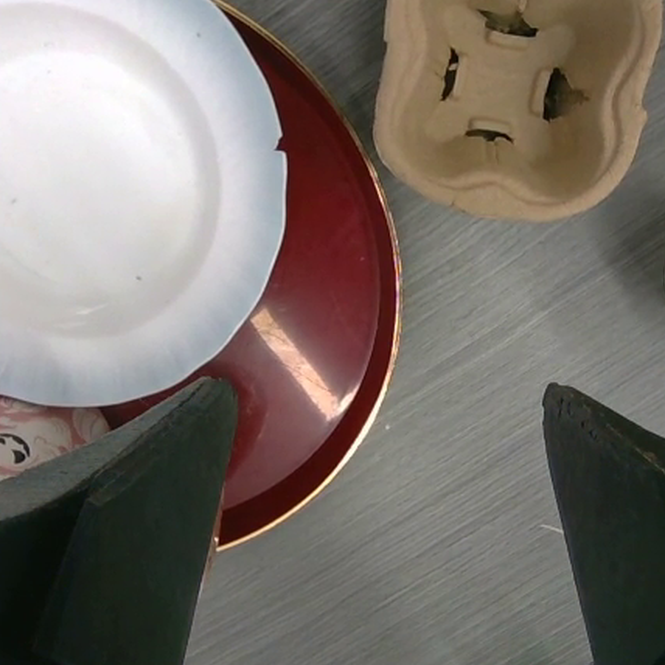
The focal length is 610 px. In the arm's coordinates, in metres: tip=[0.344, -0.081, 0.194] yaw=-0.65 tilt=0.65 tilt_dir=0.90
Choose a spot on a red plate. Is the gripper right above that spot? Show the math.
Red plate: pixel (330, 314)
Spot straight below the gripper: (384, 282)
Error right in the image ≈ -0.028 m
Error up in the image ≈ -0.019 m
Image right, in the arm's axes = (cos(yaw), sin(yaw)) = (cos(-0.65), sin(-0.65)) = (0.796, -0.605)
Image up, in the arm's axes = (-sin(yaw), cos(yaw)) = (0.605, 0.796)
Move = error right × image right + error up × image up = -0.028 × (0.796, -0.605) + (-0.019) × (0.605, 0.796) = (-0.034, 0.002) m
Goal = tip + move = (0.344, -0.081) + (-0.034, 0.002) = (0.310, -0.079) m
Distance to move = √((-0.034)² + 0.002²) = 0.034 m
Lined up (within 0.02 m)? 0.034 ≥ 0.02, so no
